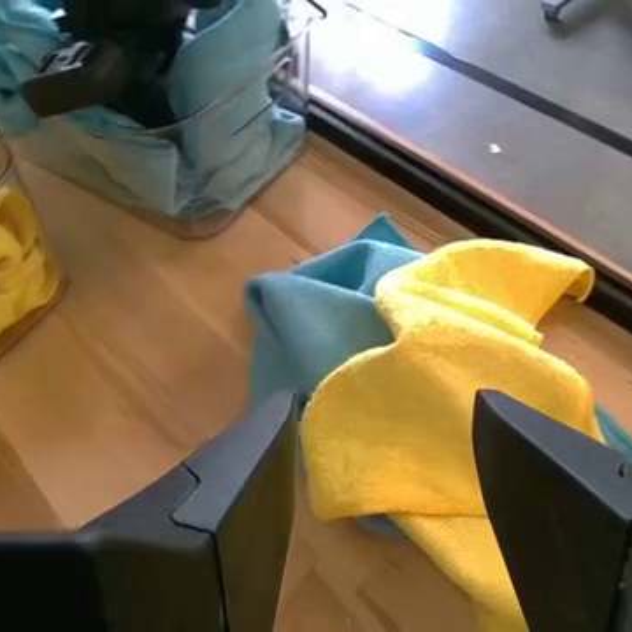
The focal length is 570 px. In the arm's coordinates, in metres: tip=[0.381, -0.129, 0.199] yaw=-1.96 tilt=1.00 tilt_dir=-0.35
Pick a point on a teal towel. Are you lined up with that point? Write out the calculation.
Teal towel: at (313, 306)
Going straight down, the gripper lands at: (389, 610)
Error right in the picture ≈ -0.034 m
Error up in the picture ≈ 0.140 m
Picture right, in the arm's axes = (cos(yaw), sin(yaw)) = (cos(-1.96), sin(-1.96)) = (-0.379, -0.925)
Picture up, in the arm's axes = (-sin(yaw), cos(yaw)) = (0.925, -0.379)
Move = error right * picture right + error up * picture up = -0.034 * (-0.379, -0.925) + 0.140 * (0.925, -0.379) = (0.142, -0.022) m
New position = tip + move = (0.381, -0.129) + (0.142, -0.022) = (0.523, -0.151) m
Length of the move = sqrt(0.142^2 + (-0.022)^2) = 0.144 m
Lined up (within 0.02 m)? 0.144 >= 0.02, so no
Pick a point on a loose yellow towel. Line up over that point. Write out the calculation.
Loose yellow towel: at (450, 378)
Going straight down, the gripper lands at: (389, 610)
Error right in the picture ≈ 0.032 m
Error up in the picture ≈ 0.086 m
Picture right, in the arm's axes = (cos(yaw), sin(yaw)) = (cos(-1.96), sin(-1.96)) = (-0.379, -0.925)
Picture up, in the arm's axes = (-sin(yaw), cos(yaw)) = (0.925, -0.379)
Move = error right * picture right + error up * picture up = 0.032 * (-0.379, -0.925) + 0.086 * (0.925, -0.379) = (0.067, -0.062) m
New position = tip + move = (0.381, -0.129) + (0.067, -0.062) = (0.448, -0.191) m
Length of the move = sqrt(0.067^2 + (-0.062)^2) = 0.091 m
Already lined up (within 0.02 m)? 0.091 >= 0.02, so no
